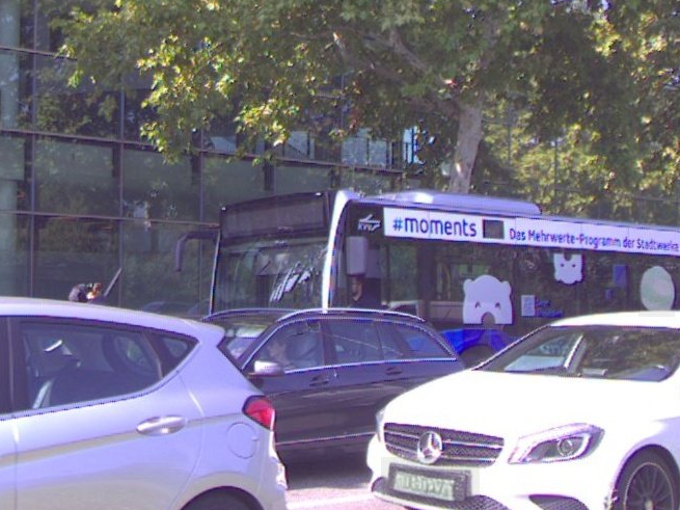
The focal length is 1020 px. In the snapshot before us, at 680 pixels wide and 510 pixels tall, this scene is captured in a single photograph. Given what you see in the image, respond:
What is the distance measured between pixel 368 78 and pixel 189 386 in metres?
22.0

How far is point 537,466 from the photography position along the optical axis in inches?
248

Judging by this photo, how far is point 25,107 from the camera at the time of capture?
35.4 m

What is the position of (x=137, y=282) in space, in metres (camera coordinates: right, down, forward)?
(-13.69, 1.72, 68.44)

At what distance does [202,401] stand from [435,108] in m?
17.6

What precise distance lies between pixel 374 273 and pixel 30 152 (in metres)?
20.5

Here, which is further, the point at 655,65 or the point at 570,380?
the point at 655,65

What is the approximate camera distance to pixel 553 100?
81.6 feet

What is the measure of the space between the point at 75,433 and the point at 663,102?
26.3 meters

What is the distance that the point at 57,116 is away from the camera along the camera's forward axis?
29.6 metres

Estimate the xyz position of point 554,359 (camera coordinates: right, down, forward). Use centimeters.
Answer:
(164, 81, 871)

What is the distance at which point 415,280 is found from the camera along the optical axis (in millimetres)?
13863

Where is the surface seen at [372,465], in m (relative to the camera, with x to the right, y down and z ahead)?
(0.19, 1.32, 6.88)

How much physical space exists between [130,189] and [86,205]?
3612mm

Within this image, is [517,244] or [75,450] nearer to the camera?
[75,450]

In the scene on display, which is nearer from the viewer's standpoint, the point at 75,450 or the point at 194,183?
the point at 75,450

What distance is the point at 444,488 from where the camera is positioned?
259 inches

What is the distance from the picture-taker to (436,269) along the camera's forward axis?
593 inches

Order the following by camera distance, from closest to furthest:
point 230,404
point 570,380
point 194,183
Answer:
point 230,404 → point 570,380 → point 194,183

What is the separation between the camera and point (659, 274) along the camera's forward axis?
58.2 ft

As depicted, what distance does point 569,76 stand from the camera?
2547cm

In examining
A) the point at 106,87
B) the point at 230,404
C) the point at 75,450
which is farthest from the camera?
the point at 106,87

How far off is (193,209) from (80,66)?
10180 mm
